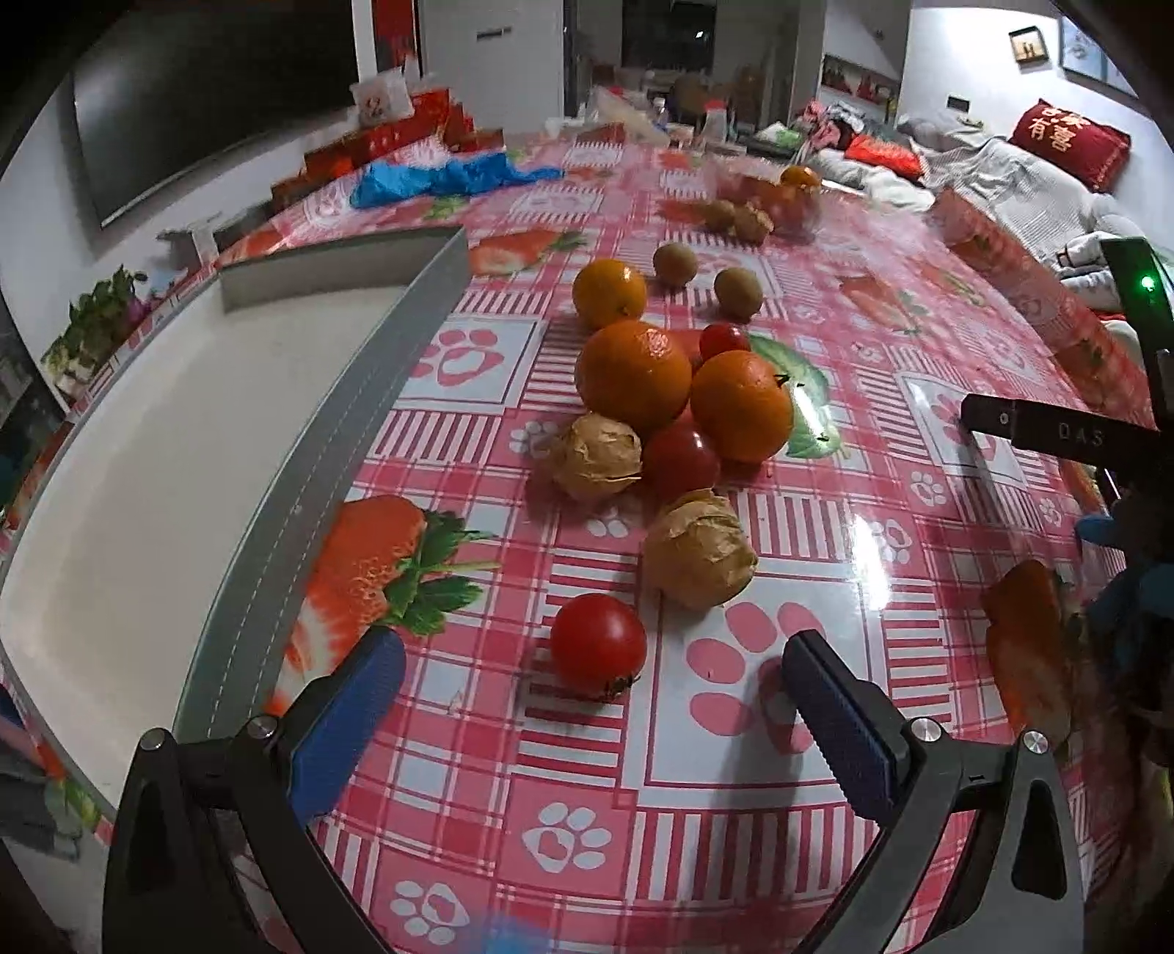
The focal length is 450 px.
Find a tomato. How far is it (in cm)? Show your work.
Position in the image: (599, 644)
Edge pixels: (549, 647), (646, 647)
Size in the image = 646 - 549 = 97 px
Actual size ~ 2.2 cm
Distance = focal length * actual size / size in the image = 450 * 2.2 / 97 = 10.2 cm
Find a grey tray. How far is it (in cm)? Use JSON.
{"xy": [309, 470], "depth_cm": 11.5}
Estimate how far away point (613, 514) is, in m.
0.140
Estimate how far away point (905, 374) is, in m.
0.194
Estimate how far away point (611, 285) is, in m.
0.179
